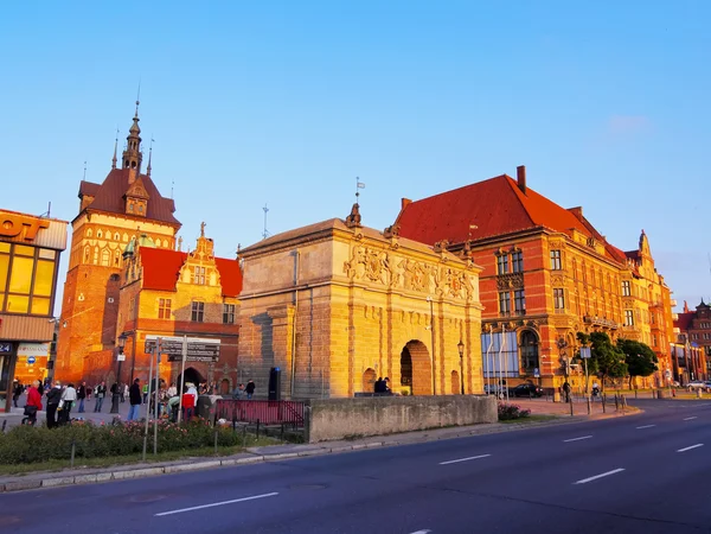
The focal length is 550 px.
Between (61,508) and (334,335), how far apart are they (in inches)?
820

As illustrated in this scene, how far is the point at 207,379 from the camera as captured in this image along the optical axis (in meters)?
54.8

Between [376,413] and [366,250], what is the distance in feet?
42.9

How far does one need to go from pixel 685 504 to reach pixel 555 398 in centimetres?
3966

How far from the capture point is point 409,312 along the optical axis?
35.2 metres

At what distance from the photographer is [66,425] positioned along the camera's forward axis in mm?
17203

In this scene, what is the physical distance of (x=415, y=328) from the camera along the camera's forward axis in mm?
35594

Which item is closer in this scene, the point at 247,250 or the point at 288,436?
the point at 288,436

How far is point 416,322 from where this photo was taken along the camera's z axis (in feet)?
117

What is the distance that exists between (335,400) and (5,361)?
2233 cm

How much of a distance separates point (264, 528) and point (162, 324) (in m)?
49.1

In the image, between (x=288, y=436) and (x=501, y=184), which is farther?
(x=501, y=184)

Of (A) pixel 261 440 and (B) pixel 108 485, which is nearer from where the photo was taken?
(B) pixel 108 485

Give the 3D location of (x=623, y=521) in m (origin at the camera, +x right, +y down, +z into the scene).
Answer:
(4.02, 3.80, 8.23)

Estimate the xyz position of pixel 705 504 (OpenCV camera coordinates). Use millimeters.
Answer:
(5846, 3967, 9188)

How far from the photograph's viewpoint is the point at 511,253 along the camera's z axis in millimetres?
61531

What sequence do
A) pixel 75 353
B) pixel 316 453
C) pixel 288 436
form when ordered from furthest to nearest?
pixel 75 353
pixel 288 436
pixel 316 453

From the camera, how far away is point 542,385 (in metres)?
56.4

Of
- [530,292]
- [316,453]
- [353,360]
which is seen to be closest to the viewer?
[316,453]

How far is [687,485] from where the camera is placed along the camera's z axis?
10766 mm

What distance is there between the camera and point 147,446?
644 inches

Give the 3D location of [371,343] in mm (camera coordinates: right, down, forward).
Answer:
(944, 4510, 32469)

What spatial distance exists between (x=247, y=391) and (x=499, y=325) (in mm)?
36864
